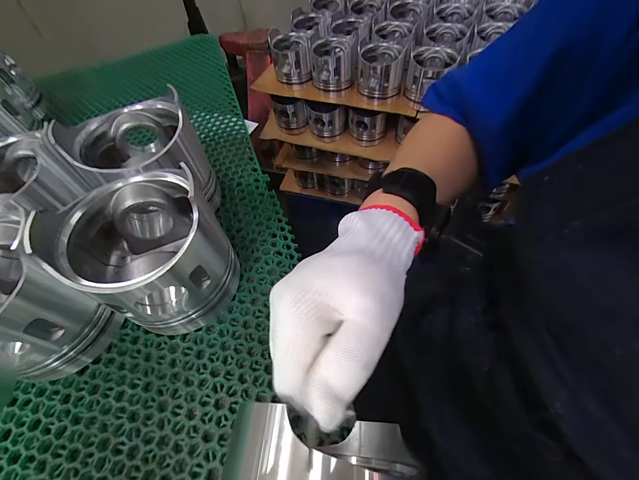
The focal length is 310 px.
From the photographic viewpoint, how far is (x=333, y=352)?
142 millimetres

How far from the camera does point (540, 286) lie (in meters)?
0.200

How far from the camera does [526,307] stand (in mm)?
224

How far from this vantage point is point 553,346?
0.206 m

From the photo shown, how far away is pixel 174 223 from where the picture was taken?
261mm

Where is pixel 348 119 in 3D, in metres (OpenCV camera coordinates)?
(0.072, -0.302, 0.768)

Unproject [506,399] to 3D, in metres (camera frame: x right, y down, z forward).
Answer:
(0.167, 0.142, 0.273)

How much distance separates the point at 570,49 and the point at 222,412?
1.259 ft

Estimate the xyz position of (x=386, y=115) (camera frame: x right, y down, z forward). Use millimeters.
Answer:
(158, -292, 719)

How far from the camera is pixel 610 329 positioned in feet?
0.527

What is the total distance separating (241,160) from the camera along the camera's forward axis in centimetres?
38.0

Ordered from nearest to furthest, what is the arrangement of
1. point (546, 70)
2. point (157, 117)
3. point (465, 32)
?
point (546, 70)
point (157, 117)
point (465, 32)

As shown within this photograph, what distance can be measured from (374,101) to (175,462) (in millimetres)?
713

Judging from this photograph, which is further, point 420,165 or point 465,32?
point 465,32

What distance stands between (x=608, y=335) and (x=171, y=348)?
0.970 feet

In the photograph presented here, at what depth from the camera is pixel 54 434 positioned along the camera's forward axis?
225mm

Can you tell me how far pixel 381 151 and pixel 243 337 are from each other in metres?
0.644

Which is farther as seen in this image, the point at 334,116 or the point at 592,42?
the point at 334,116

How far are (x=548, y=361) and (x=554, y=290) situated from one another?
6.2 centimetres

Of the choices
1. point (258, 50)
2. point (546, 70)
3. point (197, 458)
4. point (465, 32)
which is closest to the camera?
point (197, 458)

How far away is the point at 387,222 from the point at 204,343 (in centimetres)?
18.1

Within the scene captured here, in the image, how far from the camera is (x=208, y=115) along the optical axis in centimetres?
43.6

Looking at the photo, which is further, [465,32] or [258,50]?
[258,50]
